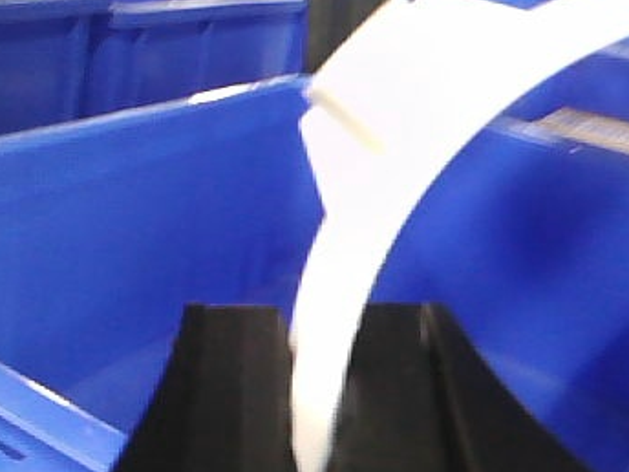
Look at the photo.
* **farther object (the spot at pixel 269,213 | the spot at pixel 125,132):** The spot at pixel 269,213.
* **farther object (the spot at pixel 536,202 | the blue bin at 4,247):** The spot at pixel 536,202.
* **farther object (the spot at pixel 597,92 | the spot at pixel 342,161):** The spot at pixel 597,92.
